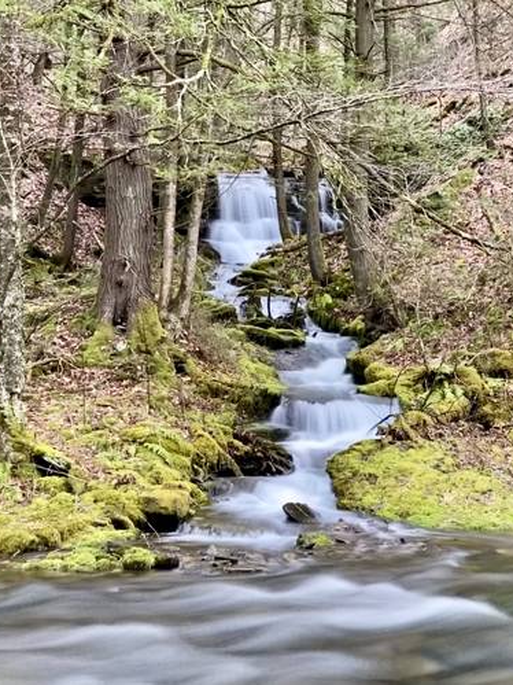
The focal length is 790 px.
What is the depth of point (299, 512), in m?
7.77
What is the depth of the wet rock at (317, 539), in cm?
678.1
